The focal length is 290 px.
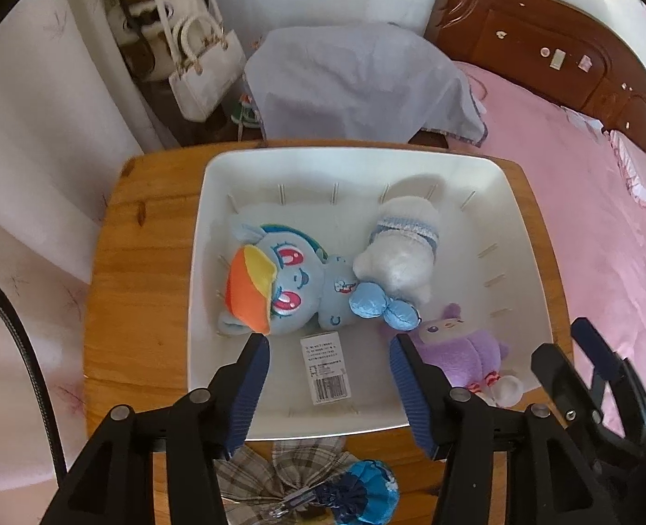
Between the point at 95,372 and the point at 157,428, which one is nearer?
the point at 157,428

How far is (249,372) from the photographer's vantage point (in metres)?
0.088

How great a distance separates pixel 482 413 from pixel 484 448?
0.013 m

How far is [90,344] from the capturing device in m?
0.169

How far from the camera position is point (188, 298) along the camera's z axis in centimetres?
22.3

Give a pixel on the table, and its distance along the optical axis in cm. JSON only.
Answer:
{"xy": [140, 283], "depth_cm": 20.6}

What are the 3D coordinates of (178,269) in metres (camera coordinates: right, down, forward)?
(-0.126, 0.005, 0.225)

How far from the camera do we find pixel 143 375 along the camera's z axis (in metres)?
0.185

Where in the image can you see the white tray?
[529, 254]

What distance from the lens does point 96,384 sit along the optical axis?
0.528ft

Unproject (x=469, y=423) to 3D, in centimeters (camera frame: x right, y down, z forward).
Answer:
(3.9, 4.3, 5.9)

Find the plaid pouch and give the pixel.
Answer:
(275, 486)

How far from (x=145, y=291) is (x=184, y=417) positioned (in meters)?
0.184

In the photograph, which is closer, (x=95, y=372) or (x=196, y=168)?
(x=95, y=372)

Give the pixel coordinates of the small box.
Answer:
(326, 367)

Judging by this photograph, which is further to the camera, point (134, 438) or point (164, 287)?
point (164, 287)

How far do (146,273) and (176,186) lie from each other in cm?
8.9

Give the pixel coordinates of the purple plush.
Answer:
[463,352]

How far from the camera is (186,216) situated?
0.240m

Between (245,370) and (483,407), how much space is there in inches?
2.99

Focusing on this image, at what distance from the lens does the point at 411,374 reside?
88mm

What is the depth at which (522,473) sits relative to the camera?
0.045m
